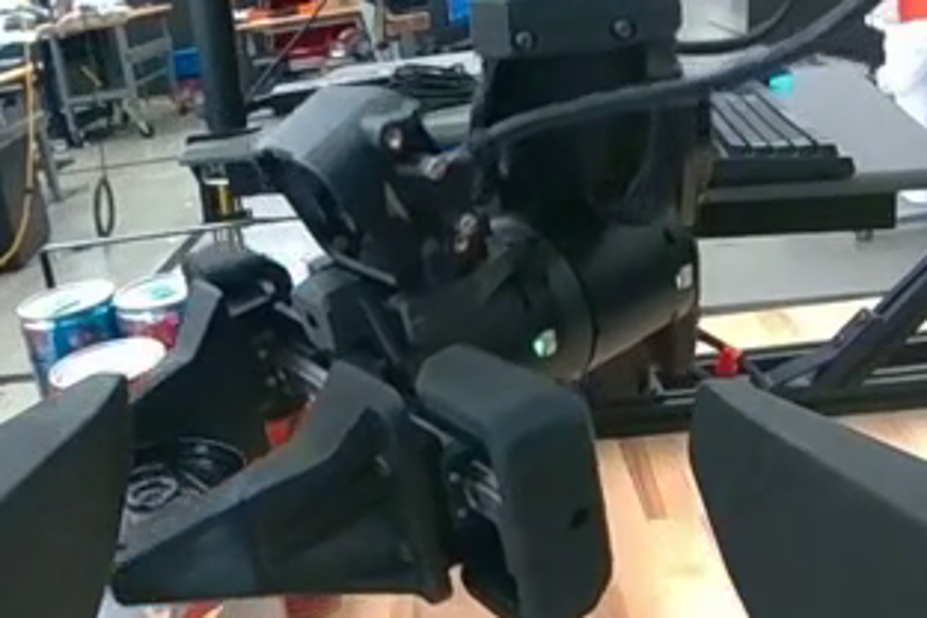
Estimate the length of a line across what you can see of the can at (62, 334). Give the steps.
Real size: about 4.6 cm
Edge pixels: (28, 346), (113, 318)
Apparent size = sqrt((113 - 28)^2 + (346 - 318)^2) = 89 px
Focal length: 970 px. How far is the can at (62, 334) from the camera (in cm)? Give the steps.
Depth = focal length * real size / apparent size = 970 * 4.6 / 89 = 50.1 cm
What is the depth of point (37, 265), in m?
4.42
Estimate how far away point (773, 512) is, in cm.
8.9
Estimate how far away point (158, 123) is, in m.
6.54
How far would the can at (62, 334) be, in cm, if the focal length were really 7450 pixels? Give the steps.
Depth = focal length * real size / apparent size = 7450 * 4.6 / 89 = 385.1 cm
